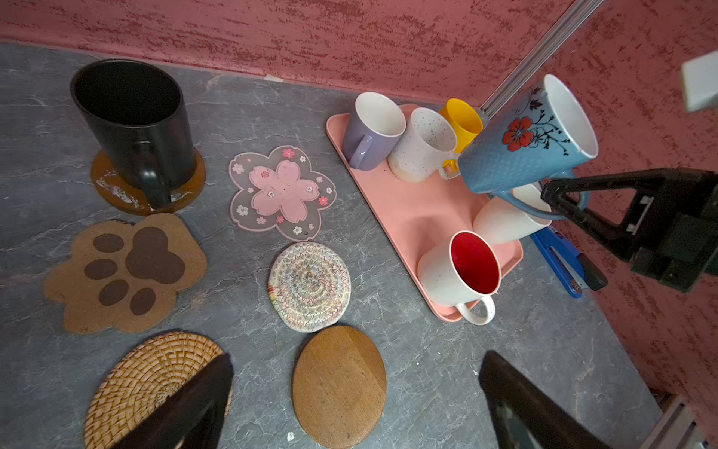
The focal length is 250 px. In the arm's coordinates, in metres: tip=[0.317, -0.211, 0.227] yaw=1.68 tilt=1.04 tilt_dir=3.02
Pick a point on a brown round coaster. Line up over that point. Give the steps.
Brown round coaster: at (116, 191)
Where the gripper would land: (280, 378)
Error right in the image: about -0.202 m
Error up in the image: about 0.168 m
Image right, in the arm's axes = (cos(yaw), sin(yaw)) = (cos(1.68), sin(1.68)) = (-0.109, 0.994)
Image up, in the arm's axes = (-sin(yaw), cos(yaw)) = (-0.994, -0.109)
Move = error right * image right + error up * image up = -0.202 * (-0.109, 0.994) + 0.168 * (-0.994, -0.109) = (-0.145, -0.219) m
Goal = tip + move = (0.317, -0.211) + (-0.145, -0.219) = (0.172, -0.430) m
Distance to move = sqrt((-0.145)^2 + (-0.219)^2) = 0.263 m
Already lined up (within 0.02 m)? 0.263 >= 0.02, so no
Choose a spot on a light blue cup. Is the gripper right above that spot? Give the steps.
Light blue cup: at (525, 136)
Where the gripper would land: (280, 378)
Error right in the image: about 0.160 m
Error up in the image: about 0.169 m
Image right, in the arm's axes = (cos(yaw), sin(yaw)) = (cos(1.68), sin(1.68)) = (-0.109, 0.994)
Image up, in the arm's axes = (-sin(yaw), cos(yaw)) = (-0.994, -0.109)
Move = error right * image right + error up * image up = 0.160 * (-0.109, 0.994) + 0.169 * (-0.994, -0.109) = (-0.185, 0.141) m
Goal = tip + move = (0.317, -0.211) + (-0.185, 0.141) = (0.132, -0.070) m
Distance to move = sqrt((-0.185)^2 + 0.141^2) = 0.233 m
Lined up (within 0.02 m)? 0.233 >= 0.02, so no
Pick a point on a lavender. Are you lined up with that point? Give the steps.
Lavender: at (373, 131)
Where the gripper would land: (280, 378)
Error right in the image: about 0.078 m
Error up in the image: about 0.283 m
Image right, in the arm's axes = (cos(yaw), sin(yaw)) = (cos(1.68), sin(1.68)) = (-0.109, 0.994)
Image up, in the arm's axes = (-sin(yaw), cos(yaw)) = (-0.994, -0.109)
Move = error right * image right + error up * image up = 0.078 * (-0.109, 0.994) + 0.283 * (-0.994, -0.109) = (-0.290, 0.047) m
Goal = tip + move = (0.317, -0.211) + (-0.290, 0.047) = (0.027, -0.164) m
Distance to move = sqrt((-0.290)^2 + 0.047^2) = 0.294 m
Lined up (within 0.02 m)? 0.294 >= 0.02, so no
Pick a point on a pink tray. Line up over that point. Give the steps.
Pink tray: at (412, 209)
Where the gripper would land: (280, 378)
Error right in the image: about 0.192 m
Error up in the image: about 0.238 m
Image right, in the arm's axes = (cos(yaw), sin(yaw)) = (cos(1.68), sin(1.68)) = (-0.109, 0.994)
Image up, in the arm's axes = (-sin(yaw), cos(yaw)) = (-0.994, -0.109)
Move = error right * image right + error up * image up = 0.192 * (-0.109, 0.994) + 0.238 * (-0.994, -0.109) = (-0.257, 0.165) m
Goal = tip + move = (0.317, -0.211) + (-0.257, 0.165) = (0.060, -0.046) m
Distance to move = sqrt((-0.257)^2 + 0.165^2) = 0.305 m
Already lined up (within 0.02 m)? 0.305 >= 0.02, so no
